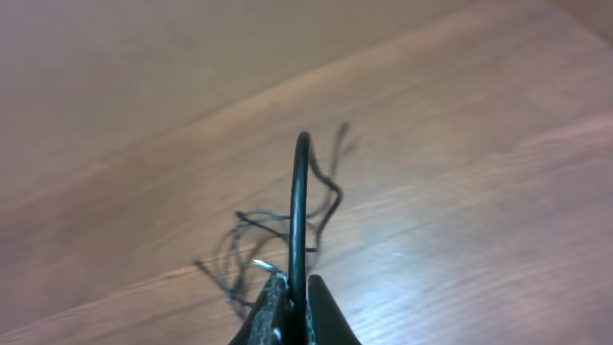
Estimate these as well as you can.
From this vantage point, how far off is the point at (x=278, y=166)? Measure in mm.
658 mm
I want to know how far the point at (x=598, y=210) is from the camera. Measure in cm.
45.6 cm
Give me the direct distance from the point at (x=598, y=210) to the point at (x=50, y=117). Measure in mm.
1036 mm
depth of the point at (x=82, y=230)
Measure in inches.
28.8 in
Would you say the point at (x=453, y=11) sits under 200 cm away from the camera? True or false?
true
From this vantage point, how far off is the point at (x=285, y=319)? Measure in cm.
6.9 cm
